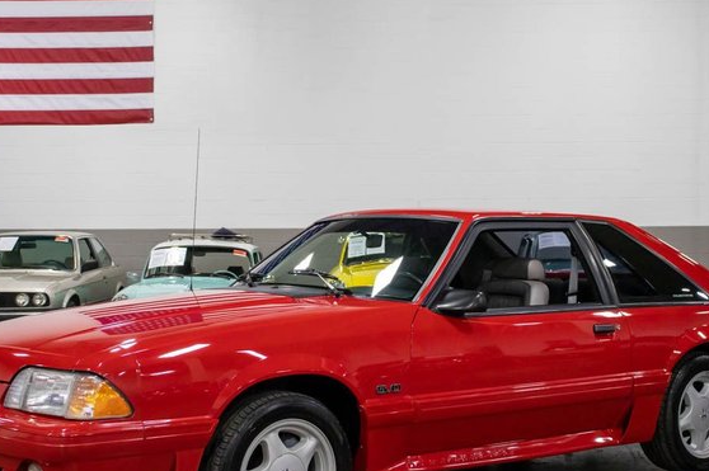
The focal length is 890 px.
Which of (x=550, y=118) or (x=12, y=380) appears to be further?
(x=550, y=118)

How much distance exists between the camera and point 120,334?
319 cm

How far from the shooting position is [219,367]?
3.12m

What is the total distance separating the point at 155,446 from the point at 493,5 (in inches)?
484

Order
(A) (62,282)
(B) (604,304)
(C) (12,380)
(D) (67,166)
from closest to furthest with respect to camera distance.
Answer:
(C) (12,380), (B) (604,304), (A) (62,282), (D) (67,166)

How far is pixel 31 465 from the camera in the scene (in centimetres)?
300

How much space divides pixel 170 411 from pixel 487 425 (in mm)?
1407

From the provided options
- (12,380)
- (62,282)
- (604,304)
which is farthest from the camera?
(62,282)

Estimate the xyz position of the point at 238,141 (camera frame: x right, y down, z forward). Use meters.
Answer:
(-1.82, -1.47, 13.96)

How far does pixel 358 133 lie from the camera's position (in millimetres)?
14014

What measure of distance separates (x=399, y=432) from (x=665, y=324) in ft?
5.19

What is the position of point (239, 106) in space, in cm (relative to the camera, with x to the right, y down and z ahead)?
(-180, -202, 1398)

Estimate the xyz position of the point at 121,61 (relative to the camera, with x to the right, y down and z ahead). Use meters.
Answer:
(-3.60, -2.69, 13.80)

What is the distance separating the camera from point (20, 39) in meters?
13.7

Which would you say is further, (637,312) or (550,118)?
(550,118)

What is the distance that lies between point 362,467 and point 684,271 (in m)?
2.11

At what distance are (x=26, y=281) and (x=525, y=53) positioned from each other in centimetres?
846

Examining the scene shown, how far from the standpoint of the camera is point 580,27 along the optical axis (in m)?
14.1

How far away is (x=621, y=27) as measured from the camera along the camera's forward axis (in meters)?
14.2

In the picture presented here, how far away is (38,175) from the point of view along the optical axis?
45.3 feet

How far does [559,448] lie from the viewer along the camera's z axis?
3.97 m

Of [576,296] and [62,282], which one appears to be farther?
[62,282]

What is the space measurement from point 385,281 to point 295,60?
34.9 feet
